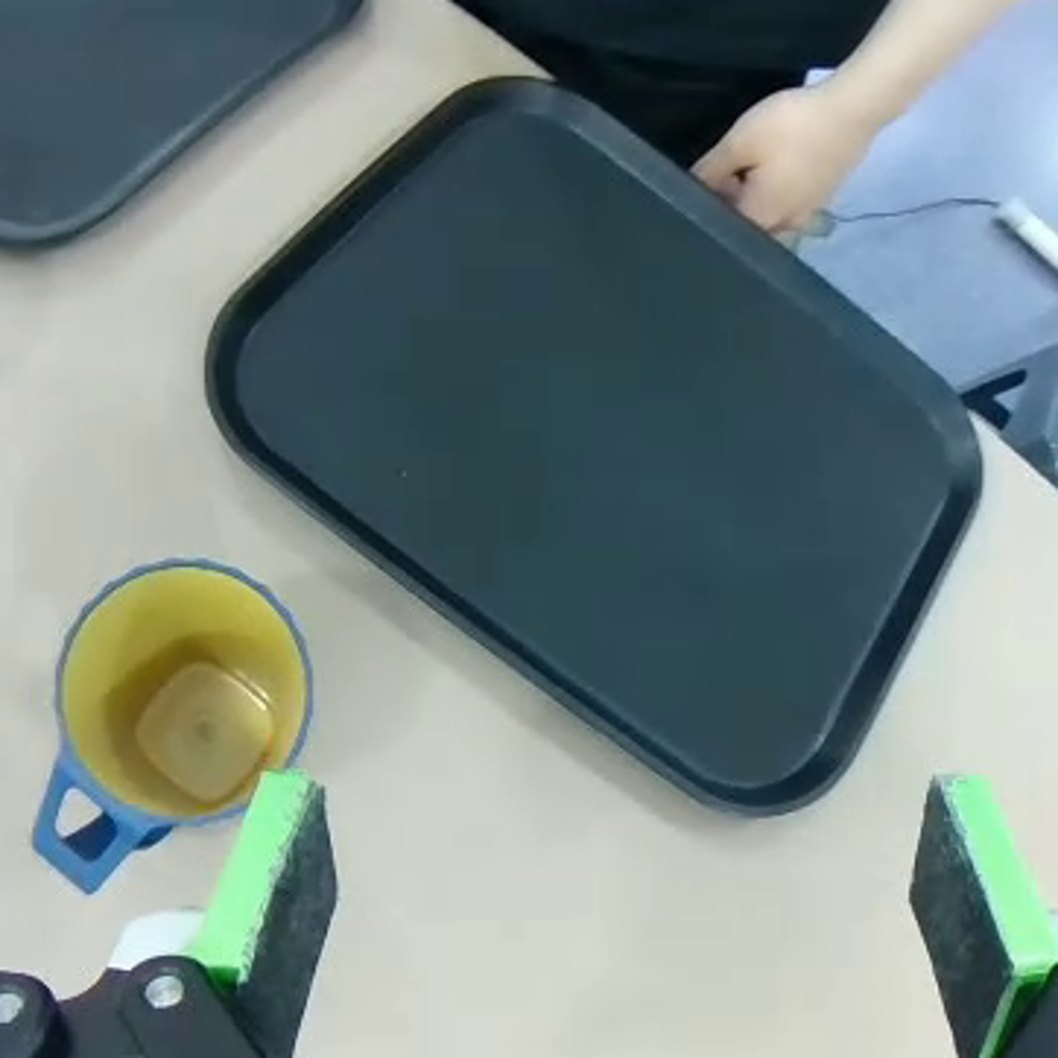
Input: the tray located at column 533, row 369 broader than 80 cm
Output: No.
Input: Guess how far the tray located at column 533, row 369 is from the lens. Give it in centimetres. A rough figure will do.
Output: Roughly 48 cm from the viewpoint.
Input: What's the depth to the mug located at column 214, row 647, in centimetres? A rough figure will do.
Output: Depth: 37 cm.
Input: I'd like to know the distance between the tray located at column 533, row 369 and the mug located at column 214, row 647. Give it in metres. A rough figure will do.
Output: The distance is about 0.20 m.
